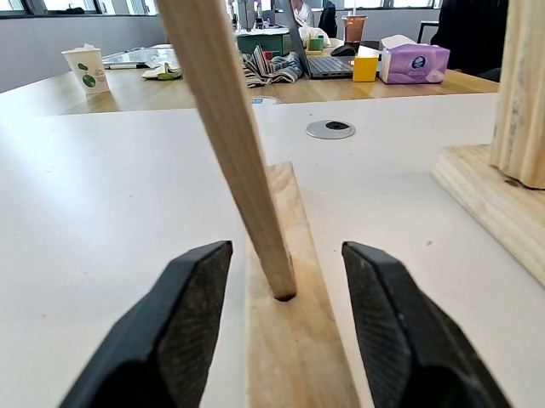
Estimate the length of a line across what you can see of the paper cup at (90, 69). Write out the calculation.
Physical size ≈ 6.0 cm
Endpoints: (75, 74), (103, 66)
Size in pixels = √((103 - 75)² + (74 - 66)²) = 29 px
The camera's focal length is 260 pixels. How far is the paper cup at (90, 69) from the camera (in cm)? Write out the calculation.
Depth = focal length × physical size / size in pixels = 260 × 6.0 / 29 = 53.8 cm
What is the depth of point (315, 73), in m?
0.603
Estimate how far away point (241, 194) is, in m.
0.069
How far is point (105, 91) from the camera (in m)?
0.547
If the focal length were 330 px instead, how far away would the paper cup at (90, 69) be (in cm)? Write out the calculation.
Depth = focal length × physical size / size in pixels = 330 × 6.0 / 29 = 68.3 cm
